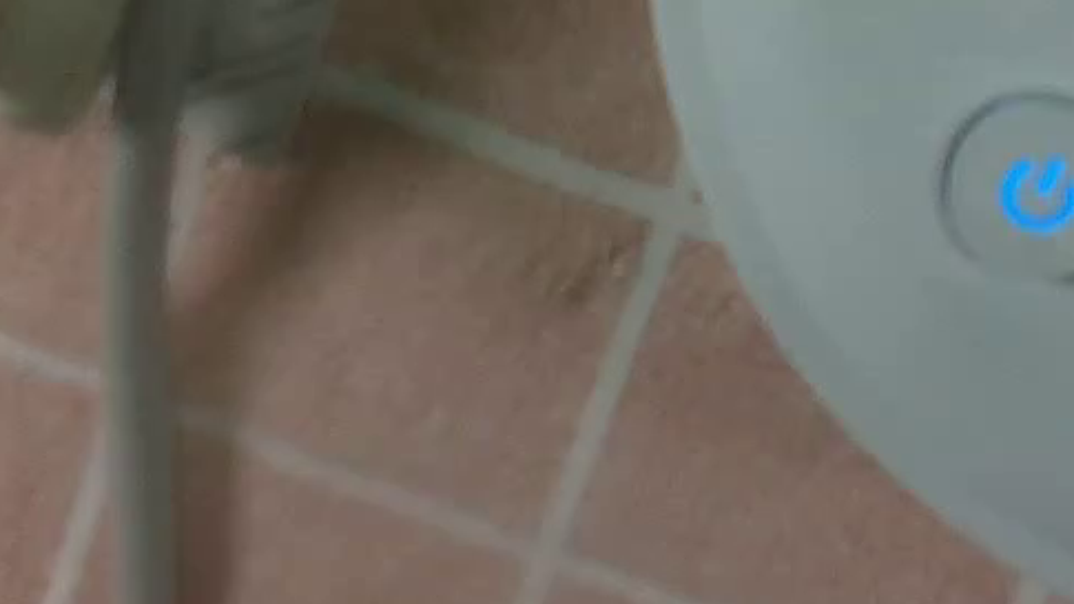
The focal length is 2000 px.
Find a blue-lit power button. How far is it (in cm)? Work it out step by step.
Position in the image: (1039, 164)
Edge pixels: (1038, 96), (1038, 277)
Size in the image = 277 − 96 = 181 px
Actual size ≈ 1.5 cm
Distance = focal length × actual size / size in the image = 2000 × 1.5 / 181 = 16.6 cm
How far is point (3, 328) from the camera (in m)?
0.202
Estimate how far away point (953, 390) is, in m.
0.166
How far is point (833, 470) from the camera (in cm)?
19.9
